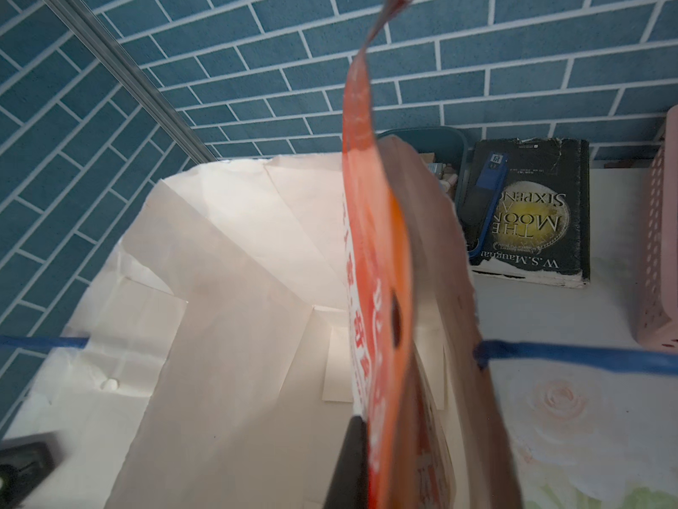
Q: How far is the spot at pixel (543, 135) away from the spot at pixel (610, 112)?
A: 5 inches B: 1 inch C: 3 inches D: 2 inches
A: C
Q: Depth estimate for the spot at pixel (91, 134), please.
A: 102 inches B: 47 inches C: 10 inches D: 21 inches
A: D
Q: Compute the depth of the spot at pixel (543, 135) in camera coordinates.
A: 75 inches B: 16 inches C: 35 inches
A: B
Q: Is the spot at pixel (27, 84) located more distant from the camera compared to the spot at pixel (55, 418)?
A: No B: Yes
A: B
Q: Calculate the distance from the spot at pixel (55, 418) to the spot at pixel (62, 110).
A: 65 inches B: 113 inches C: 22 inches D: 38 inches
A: C
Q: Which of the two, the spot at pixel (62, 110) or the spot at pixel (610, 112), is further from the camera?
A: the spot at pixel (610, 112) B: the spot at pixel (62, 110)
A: B
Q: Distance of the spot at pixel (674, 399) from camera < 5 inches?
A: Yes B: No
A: B
